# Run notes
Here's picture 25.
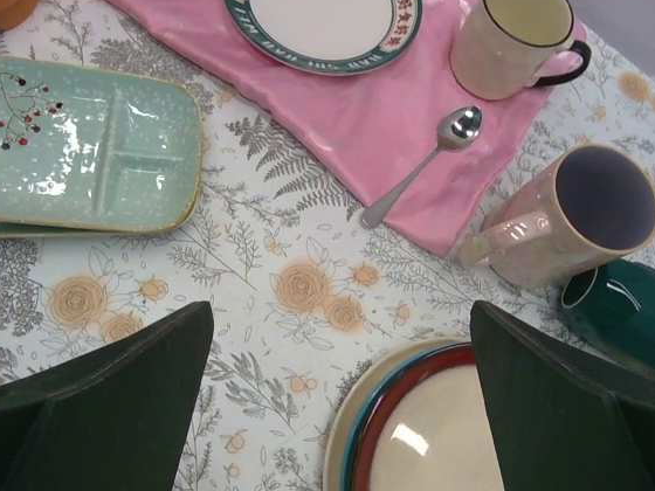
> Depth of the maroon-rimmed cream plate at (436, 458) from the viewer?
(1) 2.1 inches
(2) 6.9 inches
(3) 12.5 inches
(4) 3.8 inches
(3) 12.5 inches
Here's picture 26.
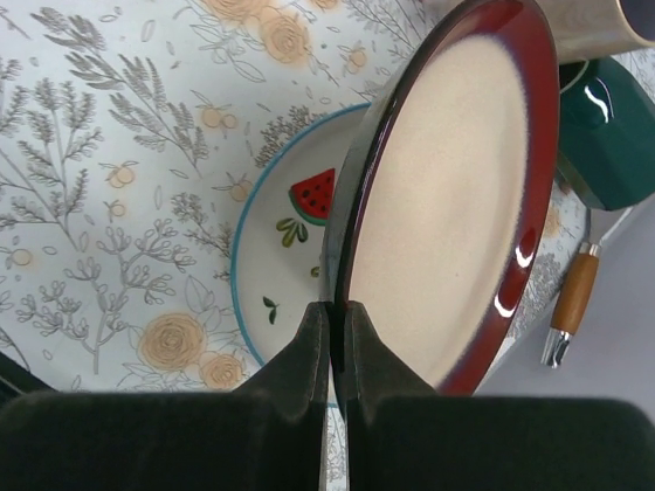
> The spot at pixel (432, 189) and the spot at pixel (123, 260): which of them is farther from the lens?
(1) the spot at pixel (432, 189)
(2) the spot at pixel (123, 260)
(2) the spot at pixel (123, 260)
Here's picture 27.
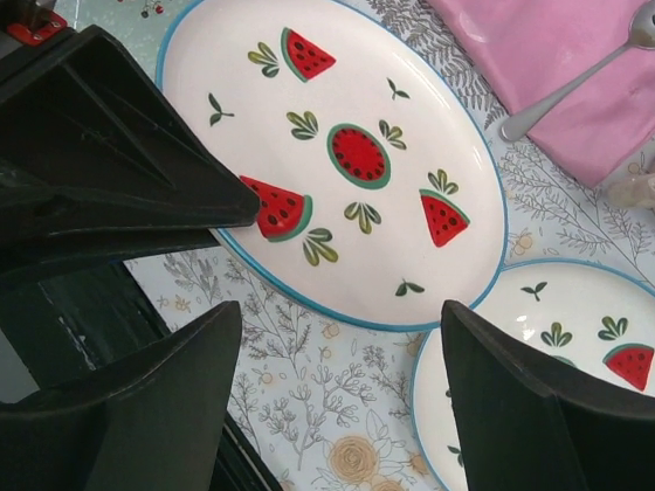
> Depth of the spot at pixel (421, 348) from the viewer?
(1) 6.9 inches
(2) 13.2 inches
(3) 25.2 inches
(2) 13.2 inches
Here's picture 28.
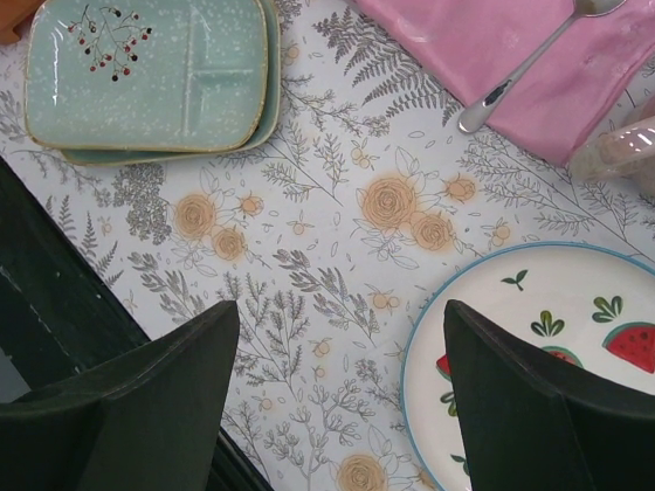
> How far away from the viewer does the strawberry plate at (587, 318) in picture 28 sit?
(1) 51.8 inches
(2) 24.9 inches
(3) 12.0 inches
(3) 12.0 inches
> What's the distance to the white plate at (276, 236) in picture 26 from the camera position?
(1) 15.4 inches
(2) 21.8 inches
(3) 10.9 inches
(3) 10.9 inches
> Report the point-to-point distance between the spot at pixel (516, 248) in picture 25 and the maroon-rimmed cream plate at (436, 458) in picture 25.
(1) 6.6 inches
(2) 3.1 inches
(1) 6.6 inches
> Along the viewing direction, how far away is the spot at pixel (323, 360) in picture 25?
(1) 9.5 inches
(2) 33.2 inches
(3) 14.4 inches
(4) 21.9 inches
(3) 14.4 inches
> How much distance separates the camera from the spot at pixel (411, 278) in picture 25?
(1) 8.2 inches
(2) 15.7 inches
(2) 15.7 inches
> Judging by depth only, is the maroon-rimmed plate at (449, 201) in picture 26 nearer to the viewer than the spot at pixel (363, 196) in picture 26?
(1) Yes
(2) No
(2) No
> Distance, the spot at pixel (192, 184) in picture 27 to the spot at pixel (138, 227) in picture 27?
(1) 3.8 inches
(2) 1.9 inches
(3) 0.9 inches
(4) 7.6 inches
(3) 0.9 inches
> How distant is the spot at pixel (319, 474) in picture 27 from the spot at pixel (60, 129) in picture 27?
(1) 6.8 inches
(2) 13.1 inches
(2) 13.1 inches
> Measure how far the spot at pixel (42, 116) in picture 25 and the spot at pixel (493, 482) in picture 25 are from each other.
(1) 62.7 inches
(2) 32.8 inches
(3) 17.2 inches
(3) 17.2 inches
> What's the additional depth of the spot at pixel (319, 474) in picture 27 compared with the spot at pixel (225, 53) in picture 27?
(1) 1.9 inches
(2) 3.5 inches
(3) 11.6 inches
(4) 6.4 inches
(4) 6.4 inches
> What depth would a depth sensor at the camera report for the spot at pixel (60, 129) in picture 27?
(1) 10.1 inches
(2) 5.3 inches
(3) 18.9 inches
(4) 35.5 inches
(2) 5.3 inches
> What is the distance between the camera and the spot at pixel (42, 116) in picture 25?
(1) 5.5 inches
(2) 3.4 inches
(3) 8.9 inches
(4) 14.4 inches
(4) 14.4 inches
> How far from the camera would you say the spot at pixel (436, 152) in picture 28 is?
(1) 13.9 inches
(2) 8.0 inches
(1) 13.9 inches
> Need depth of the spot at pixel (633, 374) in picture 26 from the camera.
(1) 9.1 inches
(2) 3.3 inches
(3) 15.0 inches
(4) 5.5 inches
(3) 15.0 inches
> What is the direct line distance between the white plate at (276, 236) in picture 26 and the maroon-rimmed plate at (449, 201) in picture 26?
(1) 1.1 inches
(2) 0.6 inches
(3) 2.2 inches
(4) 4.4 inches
(4) 4.4 inches
